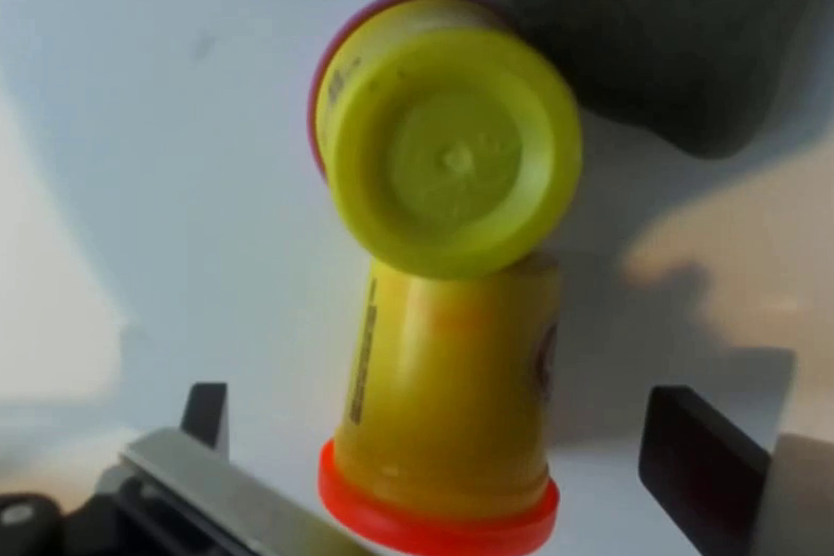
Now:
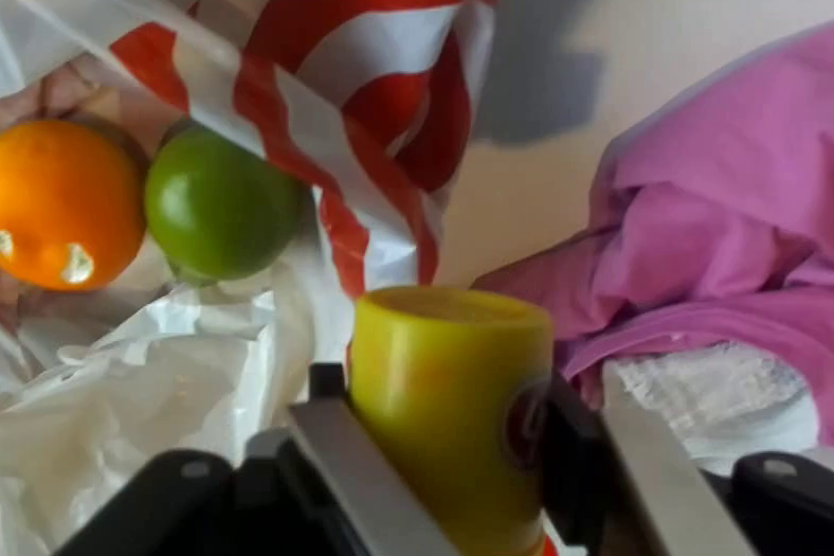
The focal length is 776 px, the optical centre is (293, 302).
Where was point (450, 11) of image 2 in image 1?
out of view
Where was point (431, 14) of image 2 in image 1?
out of view
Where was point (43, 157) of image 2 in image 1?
out of view
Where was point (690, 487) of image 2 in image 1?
on the gripper
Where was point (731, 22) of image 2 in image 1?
out of view
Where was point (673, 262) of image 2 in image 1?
out of view
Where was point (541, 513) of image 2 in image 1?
on the gripper
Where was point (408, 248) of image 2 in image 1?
out of view
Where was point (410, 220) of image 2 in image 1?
out of view
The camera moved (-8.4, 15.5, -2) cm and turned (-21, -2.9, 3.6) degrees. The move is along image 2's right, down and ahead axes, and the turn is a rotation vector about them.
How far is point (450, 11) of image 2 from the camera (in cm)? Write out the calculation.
Same point in image 1: out of view, so can't triangulate
Depth by eye ≈ 23.9 cm
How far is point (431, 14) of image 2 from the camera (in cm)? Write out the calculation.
Same point in image 1: out of view, so can't triangulate
Depth by eye ≈ 24.3 cm
